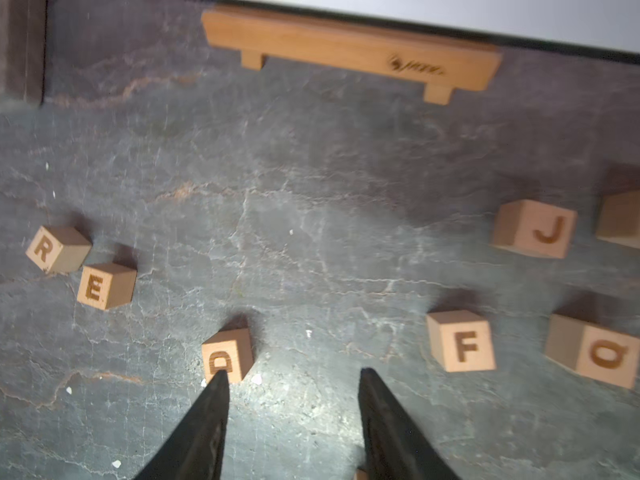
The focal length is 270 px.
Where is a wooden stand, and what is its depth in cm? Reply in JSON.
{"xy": [449, 64], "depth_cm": 16.0}
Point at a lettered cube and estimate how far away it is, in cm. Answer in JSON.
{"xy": [593, 351], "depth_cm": 16.4}
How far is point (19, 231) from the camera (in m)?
0.279
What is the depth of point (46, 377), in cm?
26.8
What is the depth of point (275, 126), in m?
0.235
